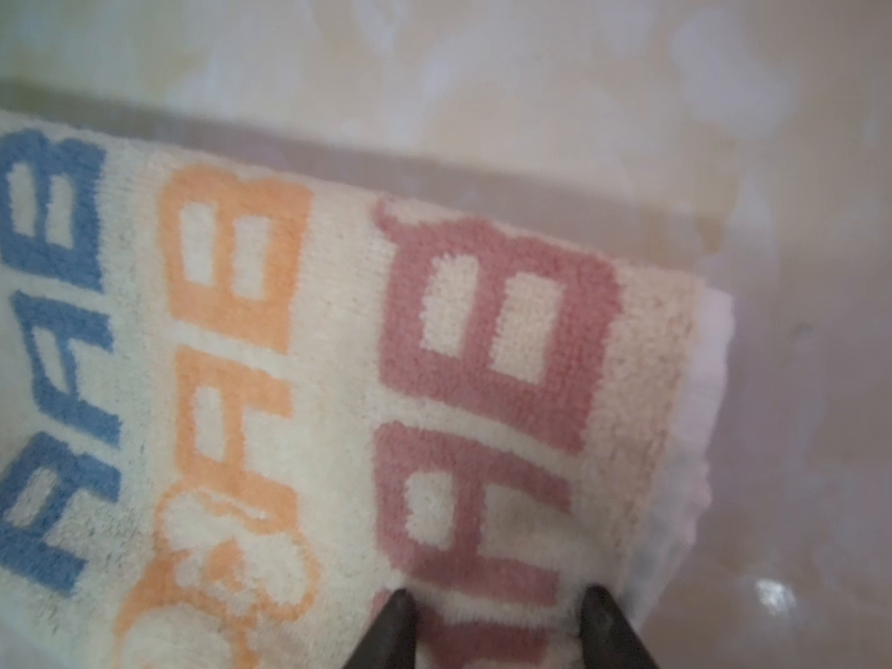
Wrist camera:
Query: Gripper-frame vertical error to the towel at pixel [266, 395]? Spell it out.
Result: four centimetres up
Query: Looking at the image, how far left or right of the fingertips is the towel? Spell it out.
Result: five centimetres left
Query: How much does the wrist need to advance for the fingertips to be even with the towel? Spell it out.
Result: two centimetres
